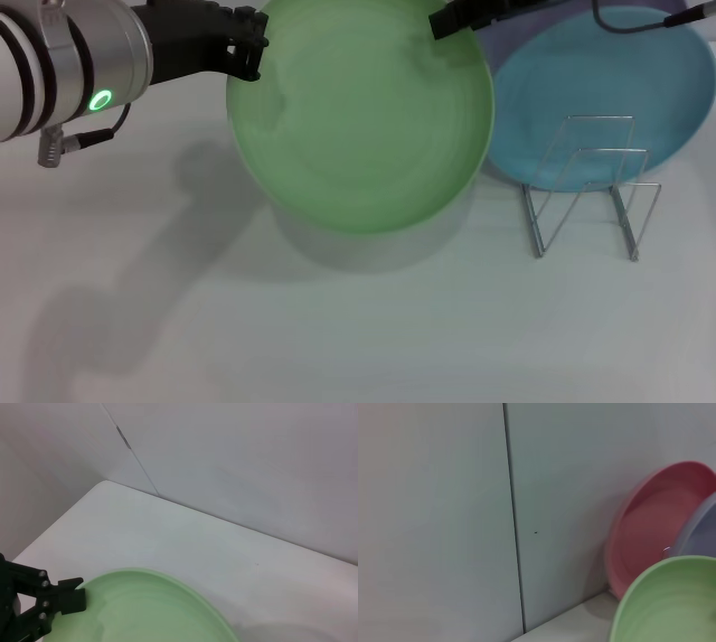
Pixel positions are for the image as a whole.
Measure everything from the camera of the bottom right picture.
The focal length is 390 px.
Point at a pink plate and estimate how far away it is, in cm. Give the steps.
Position in the image: (645, 529)
Opposite edges: (607, 574), (697, 462)
Size in the image = √((697 - 607)² + (574 - 462)²) = 144 px
Real size ≈ 16.5 cm
Depth = focal length × real size / size in the image = 390 × 16.5 / 144 = 44.7 cm
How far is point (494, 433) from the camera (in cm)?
36.2
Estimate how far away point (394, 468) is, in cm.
32.5
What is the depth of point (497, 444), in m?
0.37
